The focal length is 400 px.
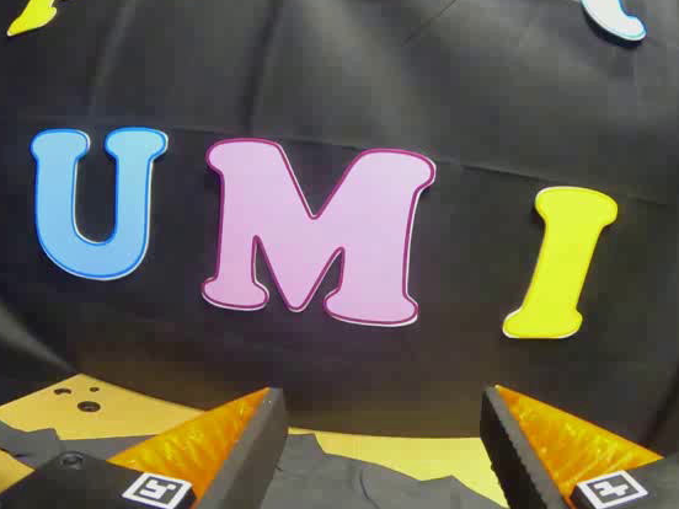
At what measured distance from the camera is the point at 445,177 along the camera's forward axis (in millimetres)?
592

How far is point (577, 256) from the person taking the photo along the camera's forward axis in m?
0.594

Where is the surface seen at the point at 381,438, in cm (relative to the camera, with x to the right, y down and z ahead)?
(7.7, 43.6, 73.8)

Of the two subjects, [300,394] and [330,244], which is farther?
[300,394]

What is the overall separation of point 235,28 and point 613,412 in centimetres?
116.3

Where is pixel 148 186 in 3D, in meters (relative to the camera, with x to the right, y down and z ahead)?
(-0.333, -0.125, 0.616)

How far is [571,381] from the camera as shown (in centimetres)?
66.6

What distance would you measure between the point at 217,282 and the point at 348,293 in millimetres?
220

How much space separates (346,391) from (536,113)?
25.99 inches

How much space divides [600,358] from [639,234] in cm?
29.3

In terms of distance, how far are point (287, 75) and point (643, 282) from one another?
2.582 ft

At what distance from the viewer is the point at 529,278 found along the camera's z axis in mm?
616

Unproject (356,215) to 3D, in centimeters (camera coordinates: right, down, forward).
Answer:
(2.5, -6.7, 60.3)

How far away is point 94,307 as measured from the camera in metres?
0.684

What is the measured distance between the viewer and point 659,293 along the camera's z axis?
595mm

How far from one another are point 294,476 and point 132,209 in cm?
58.6

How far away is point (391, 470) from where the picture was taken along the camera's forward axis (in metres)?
0.615

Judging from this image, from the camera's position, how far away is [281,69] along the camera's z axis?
1.906 ft

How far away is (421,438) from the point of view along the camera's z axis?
734mm

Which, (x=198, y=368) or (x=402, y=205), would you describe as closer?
(x=402, y=205)

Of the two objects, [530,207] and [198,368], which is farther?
[198,368]
